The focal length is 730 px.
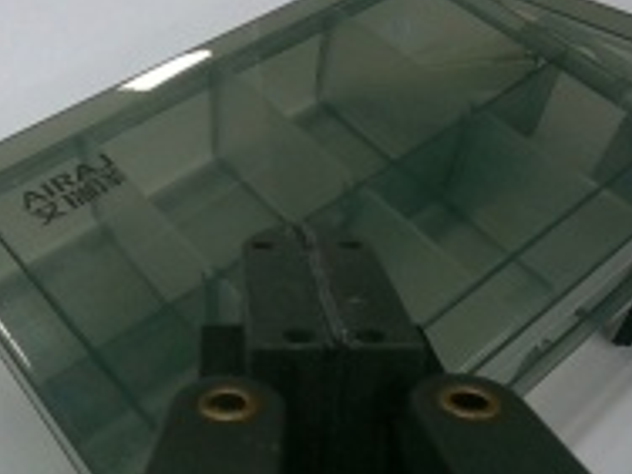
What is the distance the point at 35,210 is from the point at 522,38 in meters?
0.163

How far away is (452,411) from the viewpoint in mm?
72

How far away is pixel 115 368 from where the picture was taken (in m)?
0.165

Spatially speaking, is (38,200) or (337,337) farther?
(38,200)

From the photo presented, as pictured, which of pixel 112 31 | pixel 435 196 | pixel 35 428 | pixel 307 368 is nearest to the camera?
pixel 307 368

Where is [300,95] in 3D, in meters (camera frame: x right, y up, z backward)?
(-0.006, 0.046, -0.241)

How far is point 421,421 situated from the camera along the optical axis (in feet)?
0.231

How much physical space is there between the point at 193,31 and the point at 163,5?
0.078 ft

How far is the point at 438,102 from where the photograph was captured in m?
0.229

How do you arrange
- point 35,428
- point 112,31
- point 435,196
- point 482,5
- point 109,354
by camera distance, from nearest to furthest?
point 109,354 → point 35,428 → point 435,196 → point 482,5 → point 112,31

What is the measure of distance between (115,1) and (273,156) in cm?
14.4

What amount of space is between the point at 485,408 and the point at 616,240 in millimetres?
135

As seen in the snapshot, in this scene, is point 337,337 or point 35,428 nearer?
point 337,337

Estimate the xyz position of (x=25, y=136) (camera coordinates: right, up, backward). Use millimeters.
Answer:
(-84, 29, -203)

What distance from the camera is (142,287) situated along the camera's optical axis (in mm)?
180

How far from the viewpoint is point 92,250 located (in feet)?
0.604

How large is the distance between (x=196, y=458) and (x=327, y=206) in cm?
14.5

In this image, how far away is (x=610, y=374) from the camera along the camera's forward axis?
22.3 centimetres

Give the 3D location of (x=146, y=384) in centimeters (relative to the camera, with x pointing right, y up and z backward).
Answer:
(-3.9, -3.4, -16.4)

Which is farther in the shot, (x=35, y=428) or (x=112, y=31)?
(x=112, y=31)

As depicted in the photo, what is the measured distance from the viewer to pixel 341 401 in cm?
8.0

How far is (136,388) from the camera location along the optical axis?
16.3cm

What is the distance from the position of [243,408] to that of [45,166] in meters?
0.151
